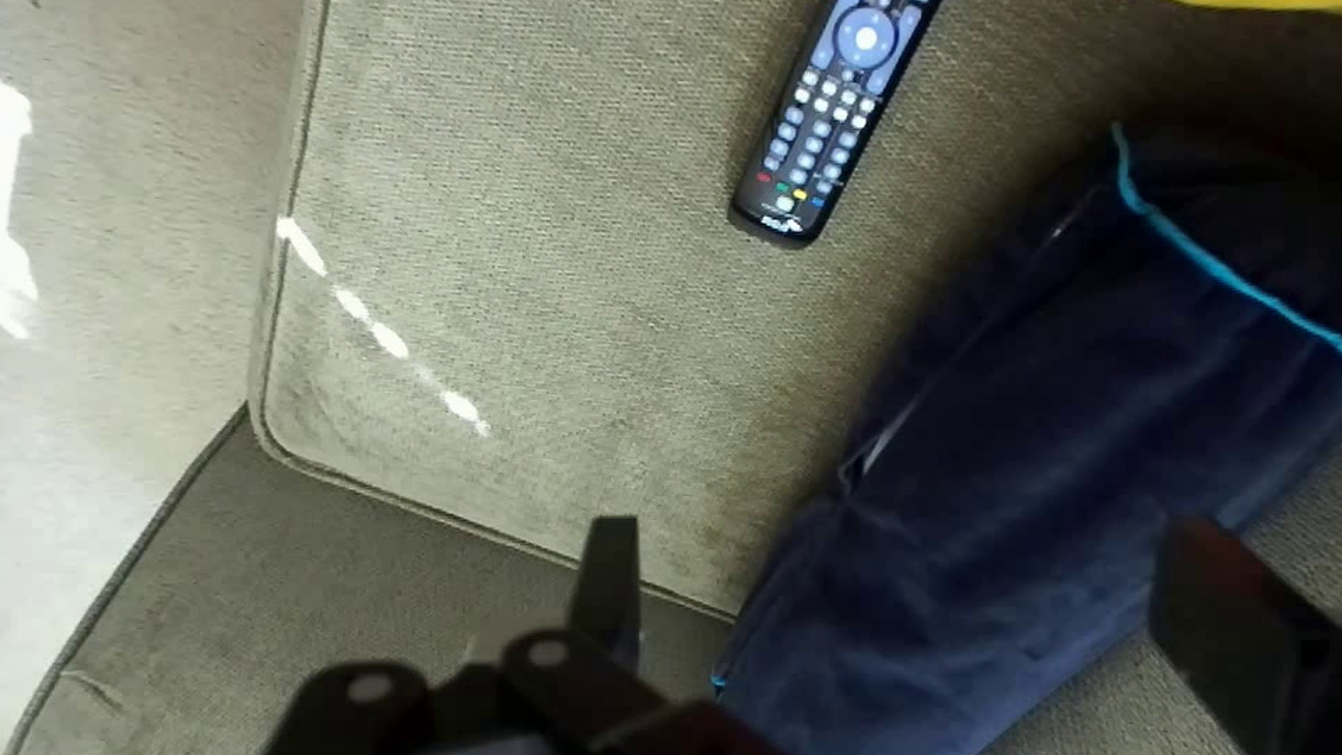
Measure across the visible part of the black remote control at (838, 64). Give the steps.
Real size ≈ 4.6 cm
Endpoints: (806, 48), (893, 93)
Apparent size = sqrt((893 - 806)^2 + (93 - 48)^2) = 98 px
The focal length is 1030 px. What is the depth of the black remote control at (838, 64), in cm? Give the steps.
Distance from the camera = focal length * real size / apparent size = 1030 * 4.6 / 98 = 48.3 cm
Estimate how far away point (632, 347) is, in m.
0.59
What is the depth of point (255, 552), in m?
0.65
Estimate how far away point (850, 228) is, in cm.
53.6
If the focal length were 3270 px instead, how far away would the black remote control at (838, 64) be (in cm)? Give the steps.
Distance from the camera = focal length * real size / apparent size = 3270 * 4.6 / 98 = 153.5 cm
